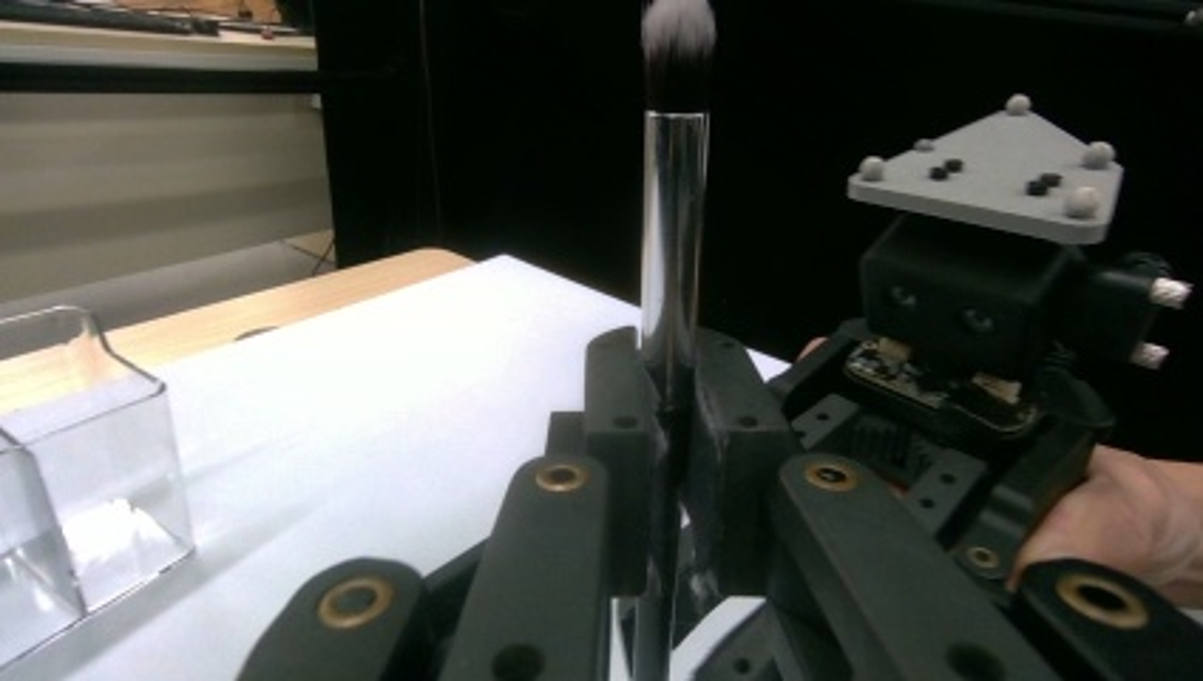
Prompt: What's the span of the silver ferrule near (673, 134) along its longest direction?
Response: 4.1 centimeters

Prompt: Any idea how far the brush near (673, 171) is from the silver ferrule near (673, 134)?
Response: 0.5 centimeters

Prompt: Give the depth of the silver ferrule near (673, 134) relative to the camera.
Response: 8.0 centimeters

